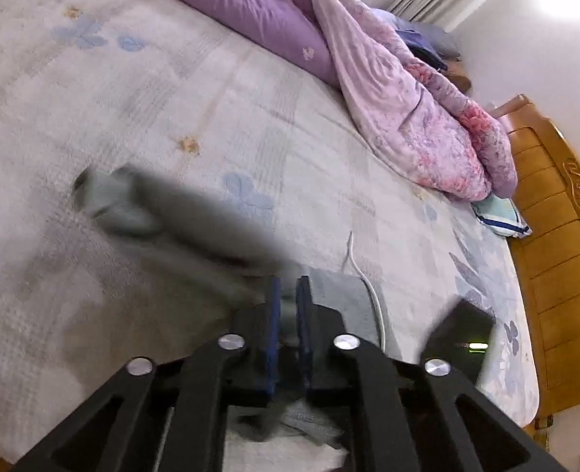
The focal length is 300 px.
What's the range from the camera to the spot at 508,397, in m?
The camera is separated from the spot at 508,397 by 0.645 metres.
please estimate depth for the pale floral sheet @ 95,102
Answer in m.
The pale floral sheet @ 95,102 sits 0.309 metres from the camera.
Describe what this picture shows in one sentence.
A dark robotic gripper is held over a bed with a pale floral sheet, with pink and purple bedding toward the top and a wooden bed frame at the right.
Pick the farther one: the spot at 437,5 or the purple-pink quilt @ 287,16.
Ranking the spot at 437,5 and the purple-pink quilt @ 287,16 by depth, the farther comes out as the spot at 437,5.
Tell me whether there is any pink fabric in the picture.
Yes, there is.
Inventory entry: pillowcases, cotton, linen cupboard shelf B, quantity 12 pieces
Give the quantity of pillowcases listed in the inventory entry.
The entry lists 12 pieces.
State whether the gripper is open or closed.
It looks closed.
